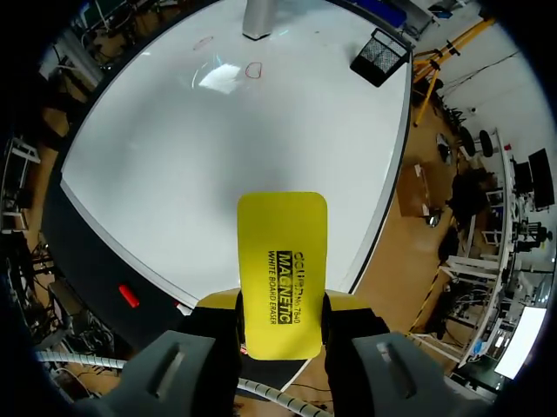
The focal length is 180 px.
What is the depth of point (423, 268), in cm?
121.0
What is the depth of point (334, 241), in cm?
23.4
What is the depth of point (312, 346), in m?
0.088
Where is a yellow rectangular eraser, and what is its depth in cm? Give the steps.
Pixel: (281, 225)
Edges: (240, 275), (325, 275)
Size in the image = 325 - 240 = 85 px
True size ≈ 4.4 cm
Depth = focal length × true size / size in the image = 180 × 4.4 / 85 = 9.3 cm
